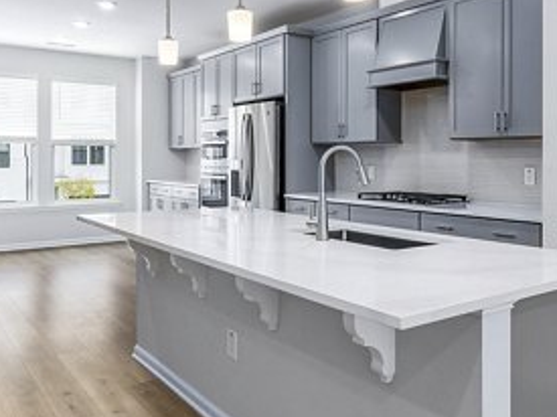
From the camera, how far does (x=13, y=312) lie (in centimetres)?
471

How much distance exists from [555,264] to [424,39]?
267 centimetres

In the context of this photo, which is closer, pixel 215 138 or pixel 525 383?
pixel 525 383

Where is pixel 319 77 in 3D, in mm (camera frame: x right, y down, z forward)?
(380, -1213, 5259)

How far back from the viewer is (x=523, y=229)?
10.7 feet

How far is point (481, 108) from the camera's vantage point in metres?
3.74

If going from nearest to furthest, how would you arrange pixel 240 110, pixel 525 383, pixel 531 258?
pixel 525 383, pixel 531 258, pixel 240 110

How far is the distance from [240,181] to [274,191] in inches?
24.9

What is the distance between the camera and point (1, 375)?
11.2ft

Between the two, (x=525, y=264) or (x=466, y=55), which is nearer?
(x=525, y=264)

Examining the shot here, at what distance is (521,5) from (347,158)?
2304 millimetres

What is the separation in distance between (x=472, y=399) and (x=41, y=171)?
24.0 feet

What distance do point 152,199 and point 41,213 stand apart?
143cm

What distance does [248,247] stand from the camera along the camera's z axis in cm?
208

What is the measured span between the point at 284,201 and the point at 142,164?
3.63 metres

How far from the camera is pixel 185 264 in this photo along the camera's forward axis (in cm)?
276

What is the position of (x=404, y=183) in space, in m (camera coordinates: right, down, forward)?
(1.07, -0.22, 4.87)

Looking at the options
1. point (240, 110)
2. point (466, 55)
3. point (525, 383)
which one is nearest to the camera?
point (525, 383)

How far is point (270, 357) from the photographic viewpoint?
7.62 feet

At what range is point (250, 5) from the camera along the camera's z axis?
556cm

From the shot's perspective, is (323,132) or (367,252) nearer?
(367,252)

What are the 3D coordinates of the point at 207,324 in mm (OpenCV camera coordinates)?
(-326, 538, 2783)

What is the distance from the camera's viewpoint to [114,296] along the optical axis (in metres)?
5.14
